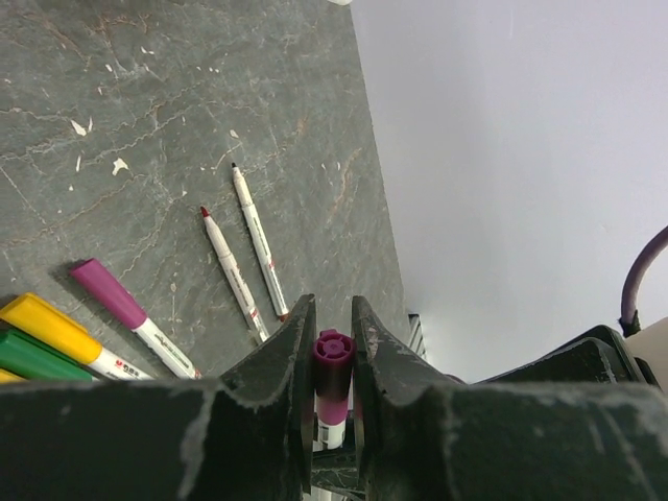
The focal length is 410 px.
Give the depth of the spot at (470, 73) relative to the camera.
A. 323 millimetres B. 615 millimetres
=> B
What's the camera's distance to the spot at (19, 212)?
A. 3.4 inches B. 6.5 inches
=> B
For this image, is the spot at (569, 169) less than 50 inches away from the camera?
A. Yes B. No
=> A
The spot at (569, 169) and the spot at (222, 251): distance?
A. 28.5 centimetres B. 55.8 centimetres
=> B
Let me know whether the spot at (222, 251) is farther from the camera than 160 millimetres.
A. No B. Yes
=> B
